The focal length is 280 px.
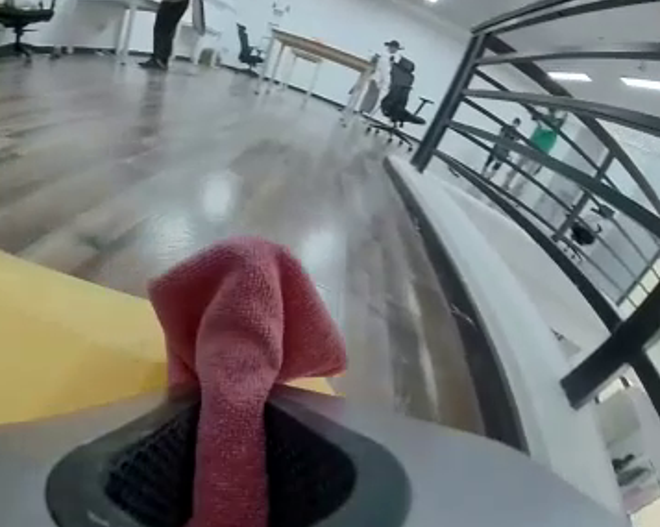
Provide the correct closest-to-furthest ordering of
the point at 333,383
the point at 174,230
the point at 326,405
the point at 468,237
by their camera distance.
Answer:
the point at 326,405
the point at 333,383
the point at 174,230
the point at 468,237

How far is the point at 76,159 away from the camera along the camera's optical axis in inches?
17.87

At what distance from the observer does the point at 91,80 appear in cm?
106.2

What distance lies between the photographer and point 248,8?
3.776 m

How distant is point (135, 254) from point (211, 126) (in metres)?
0.938

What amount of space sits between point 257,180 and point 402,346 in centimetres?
58.5

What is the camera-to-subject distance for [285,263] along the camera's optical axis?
0.328 ft

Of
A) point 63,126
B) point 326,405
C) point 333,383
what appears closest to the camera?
point 326,405

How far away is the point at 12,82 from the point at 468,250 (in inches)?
86.25

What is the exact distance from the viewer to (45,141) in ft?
1.463

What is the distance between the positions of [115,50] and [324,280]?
420.9cm

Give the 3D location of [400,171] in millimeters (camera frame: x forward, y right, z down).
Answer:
(1520, 393, -487)

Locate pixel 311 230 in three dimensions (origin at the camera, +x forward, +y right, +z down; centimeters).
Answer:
(68.6, -4.3, -8.1)

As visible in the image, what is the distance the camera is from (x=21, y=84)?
66.3cm

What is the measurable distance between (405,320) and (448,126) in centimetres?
131.5

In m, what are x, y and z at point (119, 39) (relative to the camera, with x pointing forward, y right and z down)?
(2.217, -2.444, -2.926)

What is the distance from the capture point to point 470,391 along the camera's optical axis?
0.502 m

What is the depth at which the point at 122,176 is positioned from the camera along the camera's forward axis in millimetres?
494

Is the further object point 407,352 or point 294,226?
point 294,226

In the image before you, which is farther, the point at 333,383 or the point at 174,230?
the point at 174,230

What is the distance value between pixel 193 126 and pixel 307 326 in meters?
1.173

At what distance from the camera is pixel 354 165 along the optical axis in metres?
1.496
